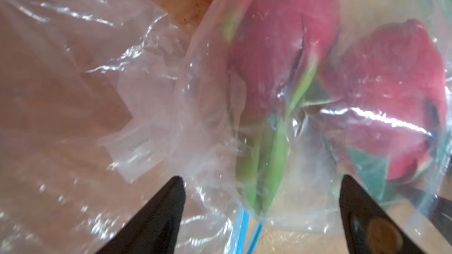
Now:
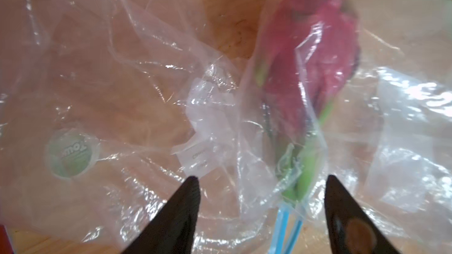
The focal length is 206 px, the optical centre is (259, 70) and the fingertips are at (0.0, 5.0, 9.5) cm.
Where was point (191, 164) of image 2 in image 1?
[128, 158]
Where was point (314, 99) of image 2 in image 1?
[294, 61]
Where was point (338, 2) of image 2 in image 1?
out of view
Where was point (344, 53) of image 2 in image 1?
[331, 11]
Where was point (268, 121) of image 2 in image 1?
[231, 95]
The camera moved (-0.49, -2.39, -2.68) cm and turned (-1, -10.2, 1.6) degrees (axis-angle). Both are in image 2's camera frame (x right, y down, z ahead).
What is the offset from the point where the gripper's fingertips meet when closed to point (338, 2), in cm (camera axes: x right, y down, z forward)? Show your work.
In image 1: out of view, so can't triangulate
Estimated depth ≈ 14.9 cm
Right of the camera ≈ 5.7 cm
Down from the camera ≈ -4.6 cm
Offset = (right, down, depth) − fingertips = (5.7, -4.6, 14.9) − (0.0, 5.0, 9.5) = (5.7, -9.6, 5.4) cm
Would the fingertips close on that exact spot? no
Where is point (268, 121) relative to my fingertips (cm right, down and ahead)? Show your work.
In image 1: (231, 95)
Lens distortion: small, but non-square pixels can throw off triangulation
Estimated depth ≈ 17.3 cm
Right of the camera ≈ 0.8 cm
Down from the camera ≈ 4.0 cm
Offset = (right, down, depth) − fingertips = (0.8, 4.0, 17.3) − (0.0, 5.0, 9.5) = (0.8, -1.0, 7.8) cm
Would the fingertips close on that exact spot? no
